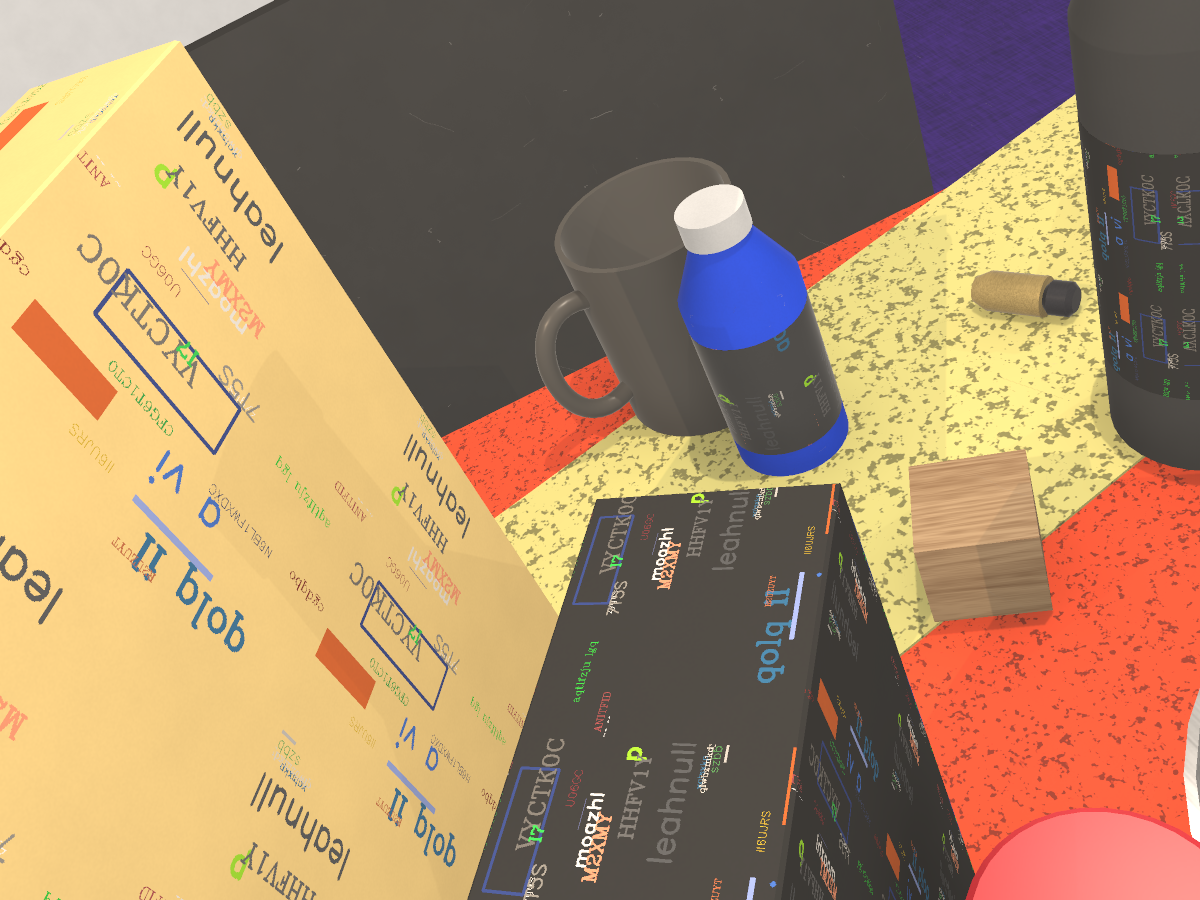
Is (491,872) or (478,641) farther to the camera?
(478,641)

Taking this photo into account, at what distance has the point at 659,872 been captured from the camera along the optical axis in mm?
191

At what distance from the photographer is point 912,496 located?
0.44 meters

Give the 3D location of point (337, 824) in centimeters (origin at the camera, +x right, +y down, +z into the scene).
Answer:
(-7.1, 10.2, 30.8)

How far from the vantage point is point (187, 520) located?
0.886 ft

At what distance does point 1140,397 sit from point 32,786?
40.3 cm

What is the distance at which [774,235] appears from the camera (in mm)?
1045

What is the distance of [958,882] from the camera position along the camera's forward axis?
32.9 centimetres

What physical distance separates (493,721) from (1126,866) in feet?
0.69

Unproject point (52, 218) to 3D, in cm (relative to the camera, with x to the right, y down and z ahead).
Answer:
(-11.8, -5.0, 24.4)

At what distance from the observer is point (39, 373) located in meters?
0.24

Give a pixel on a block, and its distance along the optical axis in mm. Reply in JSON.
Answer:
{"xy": [978, 537], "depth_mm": 417}

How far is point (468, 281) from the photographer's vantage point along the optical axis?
99.3 centimetres

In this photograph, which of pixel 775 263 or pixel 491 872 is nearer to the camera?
pixel 491 872

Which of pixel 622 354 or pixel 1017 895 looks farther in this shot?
pixel 622 354

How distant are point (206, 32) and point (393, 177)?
7.916ft

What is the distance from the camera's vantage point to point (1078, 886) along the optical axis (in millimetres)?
241

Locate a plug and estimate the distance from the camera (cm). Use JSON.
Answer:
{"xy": [1025, 294], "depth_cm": 53.8}

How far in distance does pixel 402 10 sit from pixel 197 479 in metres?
0.66
